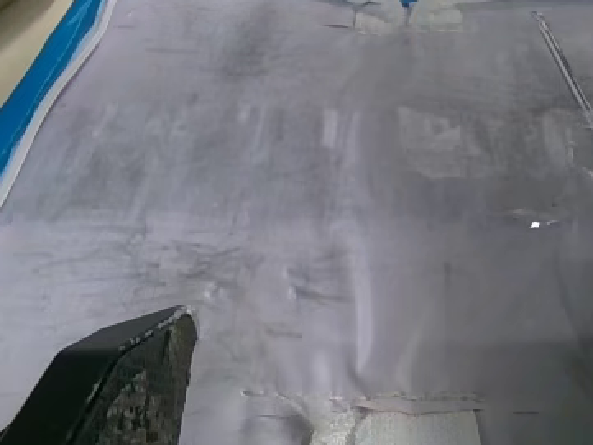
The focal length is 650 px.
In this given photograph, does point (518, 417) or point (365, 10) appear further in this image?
point (365, 10)

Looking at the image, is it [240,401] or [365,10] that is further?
[365,10]

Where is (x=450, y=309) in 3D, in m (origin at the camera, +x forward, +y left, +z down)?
(0.111, -0.027, 0.015)

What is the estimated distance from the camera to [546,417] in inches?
3.73

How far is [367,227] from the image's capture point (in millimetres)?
127

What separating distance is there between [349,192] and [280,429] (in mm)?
53

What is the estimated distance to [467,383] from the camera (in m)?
0.101

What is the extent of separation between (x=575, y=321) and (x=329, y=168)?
2.36 inches

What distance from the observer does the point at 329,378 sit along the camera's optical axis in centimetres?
10.6

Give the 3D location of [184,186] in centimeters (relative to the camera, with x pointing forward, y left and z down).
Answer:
(14.2, 2.3, -0.8)

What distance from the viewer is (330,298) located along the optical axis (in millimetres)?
117

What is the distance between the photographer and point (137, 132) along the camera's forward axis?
0.517 ft

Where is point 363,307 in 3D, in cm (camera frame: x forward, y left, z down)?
(11.4, -1.2, 1.5)

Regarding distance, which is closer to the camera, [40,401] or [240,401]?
[40,401]

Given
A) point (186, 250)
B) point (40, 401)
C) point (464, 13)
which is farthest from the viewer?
point (464, 13)

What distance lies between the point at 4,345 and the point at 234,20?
11.3 cm

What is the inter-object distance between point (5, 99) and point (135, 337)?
0.129 metres

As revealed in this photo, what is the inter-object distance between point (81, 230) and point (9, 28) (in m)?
0.106

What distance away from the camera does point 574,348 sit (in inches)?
4.01

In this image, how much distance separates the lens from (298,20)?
0.614 ft

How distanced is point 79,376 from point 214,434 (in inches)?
1.44

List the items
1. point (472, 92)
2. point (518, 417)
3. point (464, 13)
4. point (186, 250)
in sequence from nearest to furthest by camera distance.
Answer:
point (518, 417) < point (186, 250) < point (472, 92) < point (464, 13)

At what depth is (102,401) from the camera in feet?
0.225
